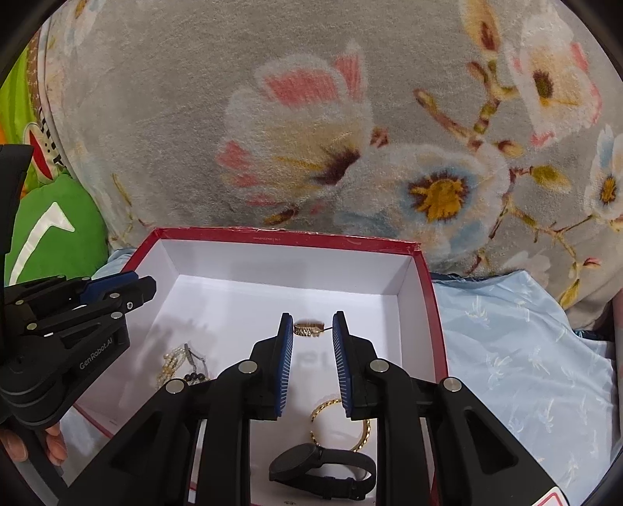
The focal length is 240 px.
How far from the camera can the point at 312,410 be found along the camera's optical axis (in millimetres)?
201

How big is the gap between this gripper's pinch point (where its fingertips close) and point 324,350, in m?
0.13

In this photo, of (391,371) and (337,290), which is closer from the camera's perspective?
(391,371)

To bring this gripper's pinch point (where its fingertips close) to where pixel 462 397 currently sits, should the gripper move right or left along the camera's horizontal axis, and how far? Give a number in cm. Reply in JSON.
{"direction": "right", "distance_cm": 4.2}

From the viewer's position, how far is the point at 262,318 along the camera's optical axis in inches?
10.89

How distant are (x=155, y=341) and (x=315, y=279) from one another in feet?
0.73

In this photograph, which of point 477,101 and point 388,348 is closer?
point 477,101

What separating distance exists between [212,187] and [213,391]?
28.5cm

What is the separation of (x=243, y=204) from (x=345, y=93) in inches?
7.39

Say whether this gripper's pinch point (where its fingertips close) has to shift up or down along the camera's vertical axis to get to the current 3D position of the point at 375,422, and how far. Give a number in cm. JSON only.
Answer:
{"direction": "down", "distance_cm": 11.6}

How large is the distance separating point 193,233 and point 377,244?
8.37 inches

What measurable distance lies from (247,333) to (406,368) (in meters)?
0.18

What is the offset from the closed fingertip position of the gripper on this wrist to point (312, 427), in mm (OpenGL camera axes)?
(-2, -119, -59)

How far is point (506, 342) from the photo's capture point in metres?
0.23

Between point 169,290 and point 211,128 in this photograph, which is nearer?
point 211,128

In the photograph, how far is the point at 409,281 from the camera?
0.25m

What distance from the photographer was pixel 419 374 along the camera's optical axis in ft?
0.59

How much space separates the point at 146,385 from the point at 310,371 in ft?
0.65

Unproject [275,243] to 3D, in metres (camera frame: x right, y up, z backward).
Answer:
(-0.041, 0.020, -0.259)

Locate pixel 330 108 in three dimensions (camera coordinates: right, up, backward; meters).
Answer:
(0.016, 0.144, -0.193)

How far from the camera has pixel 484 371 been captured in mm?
214

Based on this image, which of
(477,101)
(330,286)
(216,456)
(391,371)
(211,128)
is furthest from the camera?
(330,286)

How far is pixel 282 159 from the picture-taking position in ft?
0.80

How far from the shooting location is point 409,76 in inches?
6.17

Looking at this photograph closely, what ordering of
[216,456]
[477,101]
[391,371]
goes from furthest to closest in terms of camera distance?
[477,101] → [391,371] → [216,456]

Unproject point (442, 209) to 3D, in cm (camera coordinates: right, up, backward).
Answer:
(15.0, 6.0, -24.7)

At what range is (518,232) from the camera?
241mm
